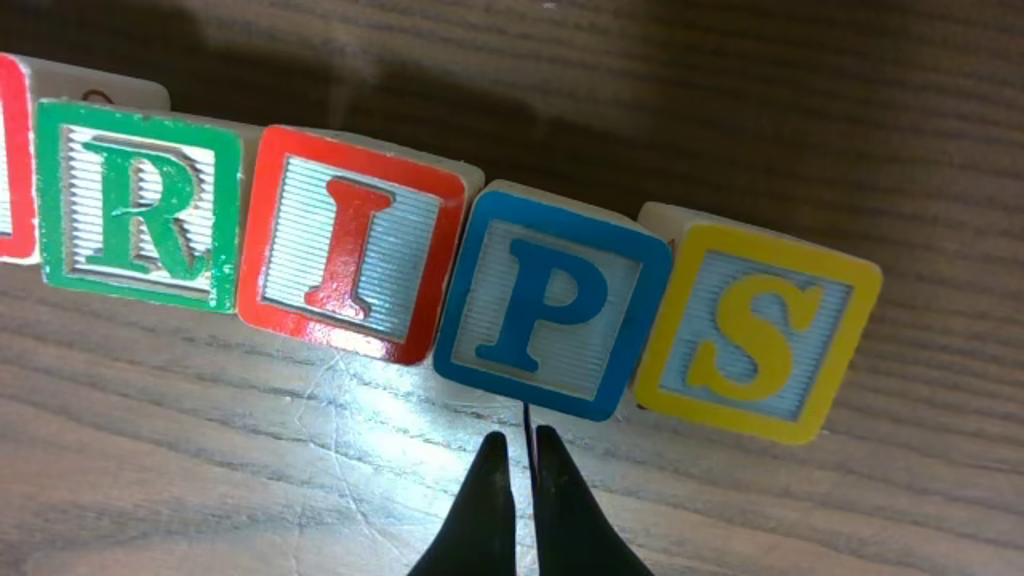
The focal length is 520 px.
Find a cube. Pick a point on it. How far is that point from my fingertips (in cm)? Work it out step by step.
Where the fingertips would meet: at (505, 476), depth: about 9.5 cm
Cube: at (564, 269), depth: about 7.5 cm
Forward = object depth - fingertip depth = 7.5 - 9.5 = -2.0 cm
Right of the fingertips: about 0.8 cm
Down from the fingertips: about -3.7 cm
Straight-line distance = sqrt(forward^2 + right^2 + down^2) = sqrt((-2.0)^2 + 0.8^2 + (-3.7)^2) = 4.3 cm
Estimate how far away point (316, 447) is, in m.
0.118
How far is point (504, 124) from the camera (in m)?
0.099
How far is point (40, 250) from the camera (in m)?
0.077
